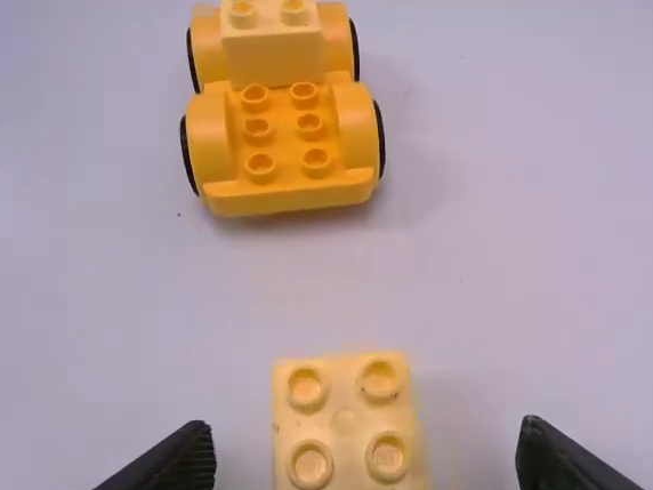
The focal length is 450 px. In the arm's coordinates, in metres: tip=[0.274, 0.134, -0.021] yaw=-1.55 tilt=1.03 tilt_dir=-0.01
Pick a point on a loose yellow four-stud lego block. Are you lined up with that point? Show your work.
Loose yellow four-stud lego block: at (349, 458)
Spot straight below the gripper: (364, 443)
Gap right in the picture ≈ -0.004 m
Gap up in the picture ≈ -0.004 m
Picture right, in the arm's axes = (cos(yaw), sin(yaw)) = (cos(-1.55), sin(-1.55)) = (0.021, -1.000)
Picture up, in the arm's axes = (-sin(yaw), cos(yaw)) = (1.000, 0.021)
Move = gap right * picture right + gap up * picture up = -0.004 * (0.021, -1.000) + (-0.004) * (1.000, 0.021) = (-0.004, 0.004) m
Target = tip + move = (0.274, 0.134) + (-0.004, 0.004) = (0.270, 0.138) m
Length of the move = sqrt((-0.004)^2 + 0.004^2) = 0.006 m
Lined up (within 0.02 m)? 0.006 < 0.02, so yes
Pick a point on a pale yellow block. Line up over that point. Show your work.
Pale yellow block: at (274, 51)
Spot straight below the gripper: (364, 443)
Gap right in the picture ≈ -0.030 m
Gap up in the picture ≈ 0.117 m
Picture right, in the arm's axes = (cos(yaw), sin(yaw)) = (cos(-1.55), sin(-1.55)) = (0.021, -1.000)
Picture up, in the arm's axes = (-sin(yaw), cos(yaw)) = (1.000, 0.021)
Move = gap right * picture right + gap up * picture up = -0.030 * (0.021, -1.000) + 0.117 * (1.000, 0.021) = (0.116, 0.032) m
Target = tip + move = (0.274, 0.134) + (0.116, 0.032) = (0.390, 0.166) m
Length of the move = sqrt(0.116^2 + 0.032^2) = 0.120 m
Lined up before the move (within 0.02 m)? 0.120 >= 0.02, so no
